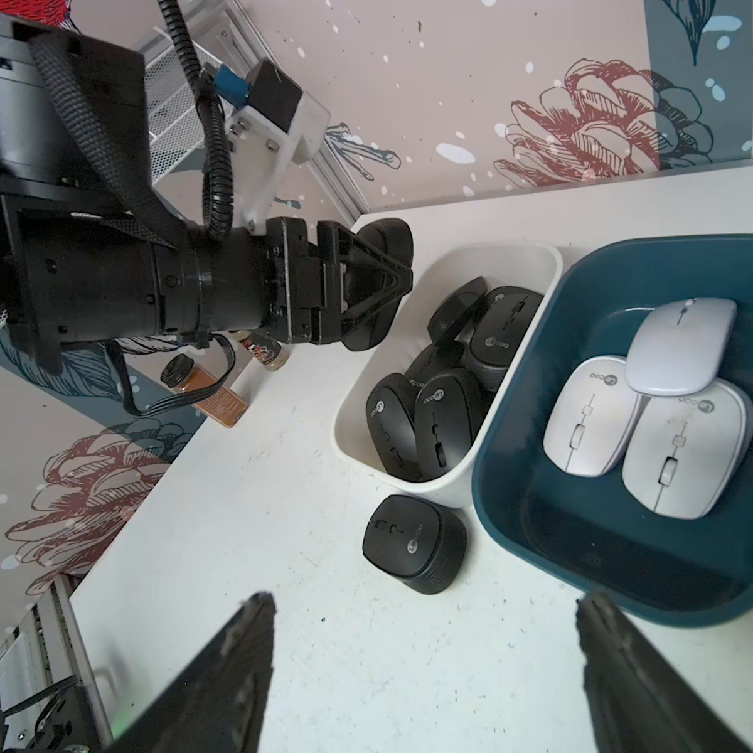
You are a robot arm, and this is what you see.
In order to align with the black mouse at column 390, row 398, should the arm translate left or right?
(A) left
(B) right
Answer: A
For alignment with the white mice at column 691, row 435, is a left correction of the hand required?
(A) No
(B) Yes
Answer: A
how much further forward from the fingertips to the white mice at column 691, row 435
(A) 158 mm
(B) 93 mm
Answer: A
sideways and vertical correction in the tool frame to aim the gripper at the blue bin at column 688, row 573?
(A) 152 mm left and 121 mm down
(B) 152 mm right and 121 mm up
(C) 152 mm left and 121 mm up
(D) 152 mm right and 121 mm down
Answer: D
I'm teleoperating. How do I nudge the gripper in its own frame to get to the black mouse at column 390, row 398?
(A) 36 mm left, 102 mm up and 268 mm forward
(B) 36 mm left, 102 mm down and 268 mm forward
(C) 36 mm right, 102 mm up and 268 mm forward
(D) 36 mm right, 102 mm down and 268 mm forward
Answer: B
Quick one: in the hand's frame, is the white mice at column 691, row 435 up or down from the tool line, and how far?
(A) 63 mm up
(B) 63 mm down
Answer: B
